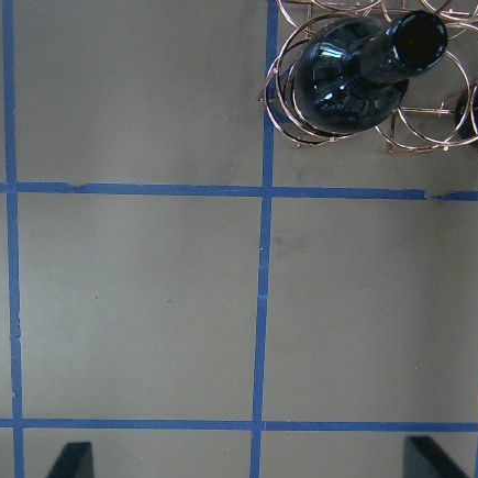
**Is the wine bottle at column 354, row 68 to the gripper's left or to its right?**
right

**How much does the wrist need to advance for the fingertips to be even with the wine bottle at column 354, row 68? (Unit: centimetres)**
~14.0 cm

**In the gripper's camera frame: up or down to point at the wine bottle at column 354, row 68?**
up

